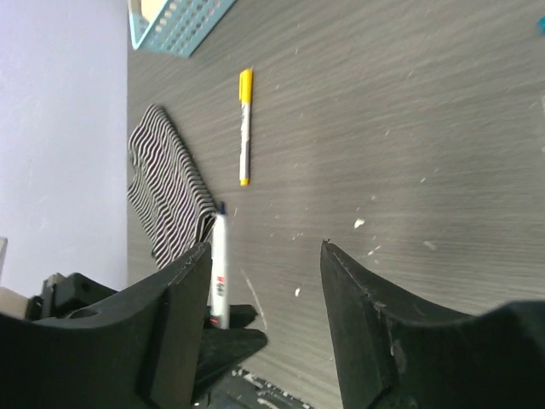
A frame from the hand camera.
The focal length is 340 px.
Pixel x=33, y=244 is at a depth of 0.67 m.
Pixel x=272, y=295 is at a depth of 0.39 m.
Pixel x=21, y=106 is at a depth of 0.65 m.
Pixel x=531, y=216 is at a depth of 0.21 m.
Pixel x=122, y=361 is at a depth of 0.06 m.
